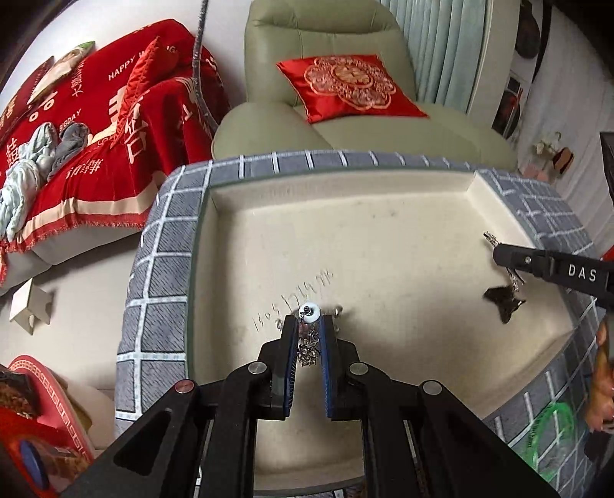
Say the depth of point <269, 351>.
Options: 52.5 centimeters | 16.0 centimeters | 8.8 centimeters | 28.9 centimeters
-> 8.8 centimeters
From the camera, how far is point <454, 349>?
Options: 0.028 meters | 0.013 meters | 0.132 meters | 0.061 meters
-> 0.132 meters
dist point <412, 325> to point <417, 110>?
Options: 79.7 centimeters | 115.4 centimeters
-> 79.7 centimeters
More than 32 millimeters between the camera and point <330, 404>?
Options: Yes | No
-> Yes
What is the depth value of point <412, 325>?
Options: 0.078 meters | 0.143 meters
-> 0.143 meters
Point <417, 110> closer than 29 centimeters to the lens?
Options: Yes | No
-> No
